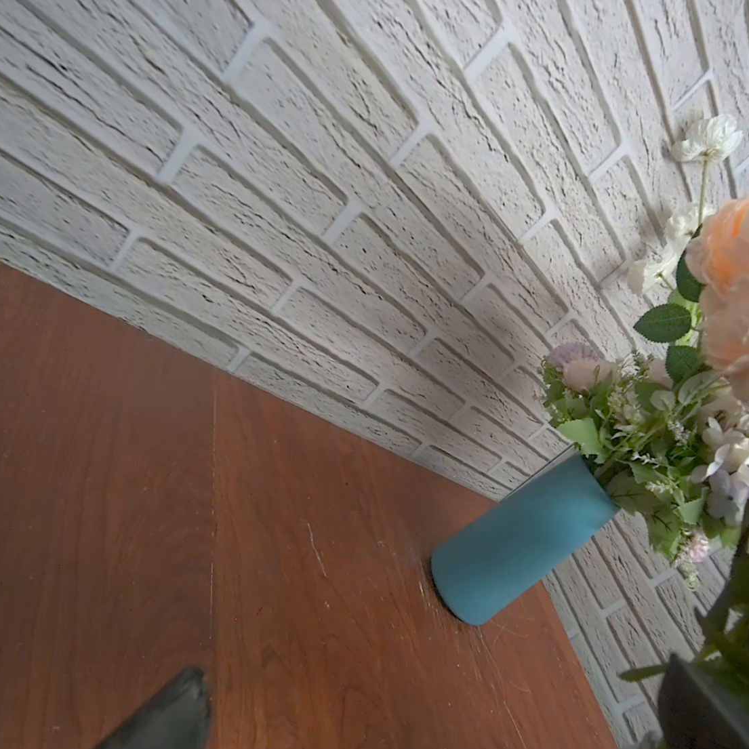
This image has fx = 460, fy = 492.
If the left half of the photo were blacked out, could you still see the leaf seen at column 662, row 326?
a. yes
b. no
a
If the leaf were nudged slightly leftward in the image, would it get farther sideways from the blue vase?
a. yes
b. no
b
With y measured downward from the top of the image, whose center has the lower y number, the blue vase or the leaf?
a. the leaf
b. the blue vase
a
